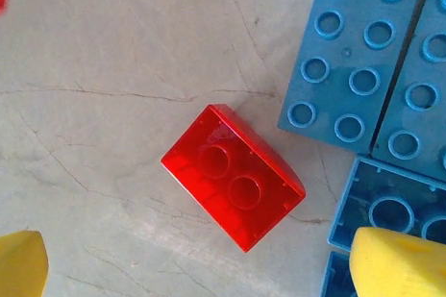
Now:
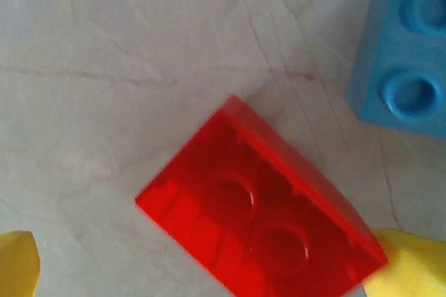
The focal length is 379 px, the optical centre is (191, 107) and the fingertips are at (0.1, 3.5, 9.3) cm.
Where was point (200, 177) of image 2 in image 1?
[199, 147]
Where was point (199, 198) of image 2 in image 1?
[199, 161]
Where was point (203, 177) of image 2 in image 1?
[200, 146]
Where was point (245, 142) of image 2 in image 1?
[223, 123]
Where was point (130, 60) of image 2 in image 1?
[166, 86]
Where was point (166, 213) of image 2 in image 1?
[179, 171]
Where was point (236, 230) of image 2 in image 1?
[220, 181]
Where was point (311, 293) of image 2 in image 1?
[263, 220]
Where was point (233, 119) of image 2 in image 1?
[217, 111]
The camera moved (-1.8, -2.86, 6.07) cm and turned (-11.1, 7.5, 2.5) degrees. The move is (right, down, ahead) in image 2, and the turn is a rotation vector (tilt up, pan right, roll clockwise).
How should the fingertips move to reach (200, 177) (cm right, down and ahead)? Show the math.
In image 1: (199, 147)
Lens distortion: small
With the camera's turn undone = (199, 147) rotated by (11.1, -7.5, -2.5) degrees = (149, 74)
Shift in y = 74 - 177 = -103 px
Pixels from centre = 74 - 107 = -33 px
Depth = (focal length * move down - pixels from centre * move ahead) / shift = (379 * (-2.86) - (-33) * 6.07) / (-103) = (-1083.94 - (-200.31)) / (-103) = -883.63 / (-103) = 8.6 cm
Right of the camera = (x - centre x) * depth / focal length = (200 - 191) * 8.6 / 379 = 0.2 cm
Down from the camera = (y - centre y) * depth / focal length = (177 - 107) * 8.6 / 379 = 1.6 cm
From the fingertips = (right, down, depth) - fingertips = (0.2, 1.6, 8.6) - (0.1, 3.5, 9.3) = (0.1, -1.9, -0.7) cm
Between the fingers? no
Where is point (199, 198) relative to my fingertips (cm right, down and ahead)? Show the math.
In image 1: (199, 161)
Lens distortion: small
With the camera's turn undone = (199, 161) rotated by (11.1, -7.5, -2.5) degrees = (150, 88)
Shift in y = 88 - 198 = -110 px
Pixels from centre = 88 - 107 = -19 px
Depth = (focal length * move down - pixels from centre * move ahead) / shift = (379 * (-2.86) - (-19) * 6.07) / (-110) = (-1083.94 - (-115.33)) / (-110) = -968.61 / (-110) = 8.8 cm
Right of the camera = (x - centre x) * depth / focal length = (199 - 191) * 8.8 / 379 = 0.2 cm
Down from the camera = (y - centre y) * depth / focal length = (198 - 107) * 8.8 / 379 = 2.1 cm
From the fingertips = (right, down, depth) - fingertips = (0.2, 2.1, 8.8) - (0.1, 3.5, 9.3) = (0.1, -1.4, -0.5) cm
Between the fingers? maybe
